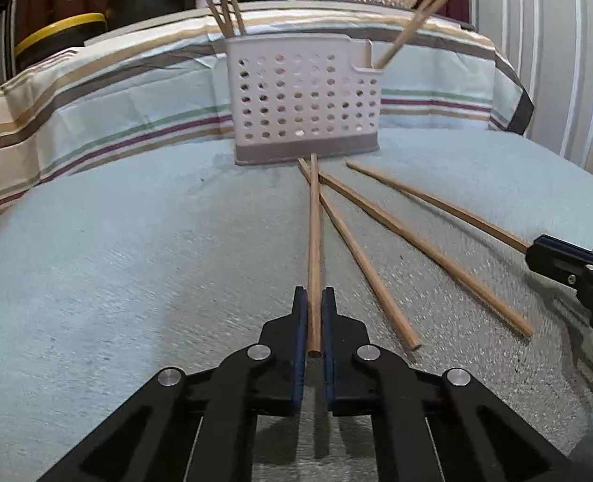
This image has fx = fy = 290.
Question: Tell me the distance between the camera and the basket. Answer in cm.
Answer: 29.1

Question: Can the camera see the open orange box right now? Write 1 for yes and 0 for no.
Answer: 0

Question: How far is the point at column 475, row 297 to the point at column 306, row 269, in cm?
Answer: 10.4

Question: At what distance from the camera does the point at column 415, row 177 appear, in cm?
Answer: 27.6

